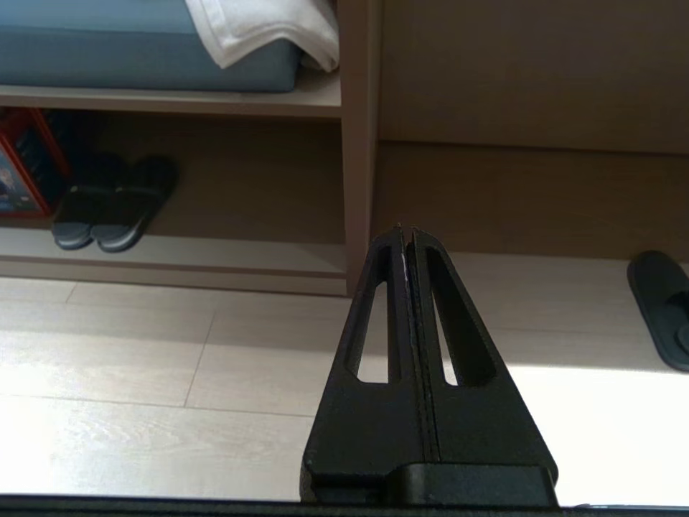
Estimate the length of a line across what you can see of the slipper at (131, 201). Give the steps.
Actual span: about 10.5 cm
Edge pixels: (115, 190), (154, 217)
Span in the image = sqrt((154 - 115)^2 + (217 - 190)^2) = 47 px
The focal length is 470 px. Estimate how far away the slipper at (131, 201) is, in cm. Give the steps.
Depth = focal length * actual span / span in the image = 470 * 10.5 / 47 = 105.0 cm
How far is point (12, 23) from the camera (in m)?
0.62
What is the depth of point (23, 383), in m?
0.85
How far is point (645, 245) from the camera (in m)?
1.06
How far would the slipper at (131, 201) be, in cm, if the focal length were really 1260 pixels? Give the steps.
Depth = focal length * actual span / span in the image = 1260 * 10.5 / 47 = 281.5 cm
